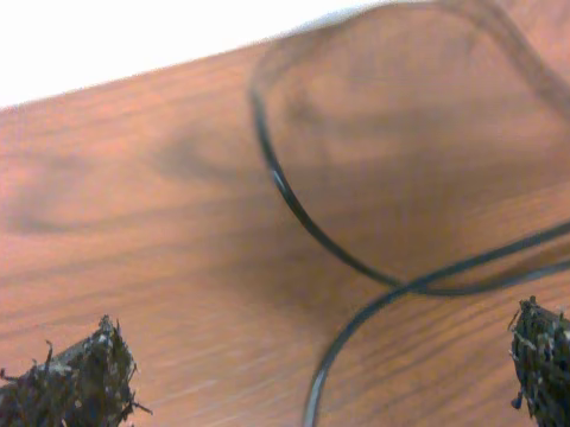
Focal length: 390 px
(1) Along the viewing direction, how far away is the surface at (81, 90)? A rough figure will do.
Solution: 252 millimetres
(2) What distance separates the surface at (163, 298) from the surface at (81, 90)? A rough figure will do.
Solution: 149 millimetres
(3) Can you tell how far the surface at (442, 184) is from the camera? A rough figure will do.
Solution: 203 millimetres
(4) what depth is the surface at (477, 193) at
A rough figure will do.
Solution: 199 millimetres
(5) Depth-wise, the surface at (264, 399) or the surface at (290, 193): which comes first?
Solution: the surface at (264, 399)
